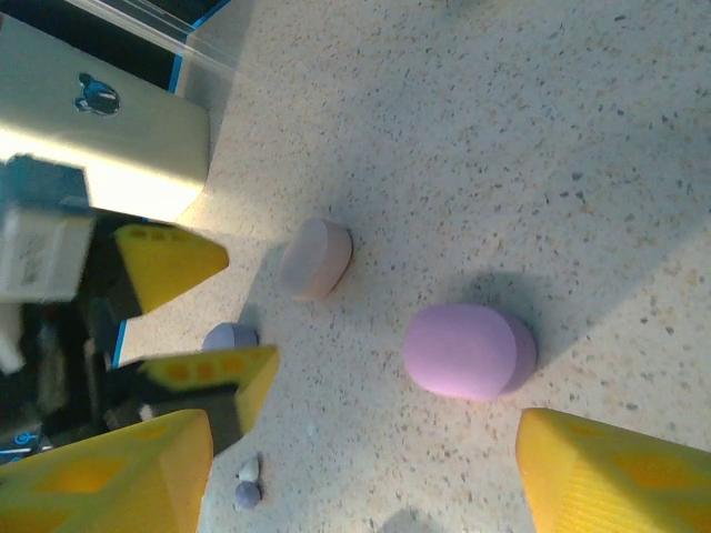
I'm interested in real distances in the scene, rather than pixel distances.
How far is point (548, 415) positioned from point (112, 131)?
18.64 inches

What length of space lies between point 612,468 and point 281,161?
350mm

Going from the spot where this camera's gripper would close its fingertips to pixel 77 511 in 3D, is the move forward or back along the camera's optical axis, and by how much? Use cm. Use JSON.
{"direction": "back", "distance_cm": 3.7}

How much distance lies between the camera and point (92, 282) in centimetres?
21.9

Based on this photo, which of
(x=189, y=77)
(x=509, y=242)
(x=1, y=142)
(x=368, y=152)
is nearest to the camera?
(x=509, y=242)

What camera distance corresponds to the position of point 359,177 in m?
0.30

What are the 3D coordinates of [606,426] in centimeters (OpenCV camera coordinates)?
(4.6, 2.9, 7.9)

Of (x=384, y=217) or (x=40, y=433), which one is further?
(x=384, y=217)

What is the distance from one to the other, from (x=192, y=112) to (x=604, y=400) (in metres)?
0.50

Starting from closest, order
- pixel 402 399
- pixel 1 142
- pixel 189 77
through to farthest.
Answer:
pixel 402 399 < pixel 1 142 < pixel 189 77

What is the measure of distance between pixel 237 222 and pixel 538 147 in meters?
0.29

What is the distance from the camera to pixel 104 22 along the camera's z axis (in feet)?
2.09

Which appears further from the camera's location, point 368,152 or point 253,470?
point 253,470

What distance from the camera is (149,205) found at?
51.1 cm

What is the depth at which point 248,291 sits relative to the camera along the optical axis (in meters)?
0.38

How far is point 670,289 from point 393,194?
154mm

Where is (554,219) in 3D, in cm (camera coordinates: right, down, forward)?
(8.8, -2.3, 19.2)

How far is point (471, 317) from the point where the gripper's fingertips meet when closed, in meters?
0.10

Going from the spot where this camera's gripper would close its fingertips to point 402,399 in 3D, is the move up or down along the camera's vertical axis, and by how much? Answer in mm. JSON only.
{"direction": "down", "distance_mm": 35}

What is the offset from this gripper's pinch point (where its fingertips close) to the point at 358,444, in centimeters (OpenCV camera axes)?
(-0.1, 6.8, 16.3)

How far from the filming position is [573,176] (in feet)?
0.62

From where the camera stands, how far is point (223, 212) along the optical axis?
44.5 centimetres

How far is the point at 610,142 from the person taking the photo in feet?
0.59

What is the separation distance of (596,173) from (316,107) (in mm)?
233

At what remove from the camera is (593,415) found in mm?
168

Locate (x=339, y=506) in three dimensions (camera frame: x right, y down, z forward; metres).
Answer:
(-0.011, 0.141, 0.258)

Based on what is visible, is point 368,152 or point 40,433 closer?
point 40,433
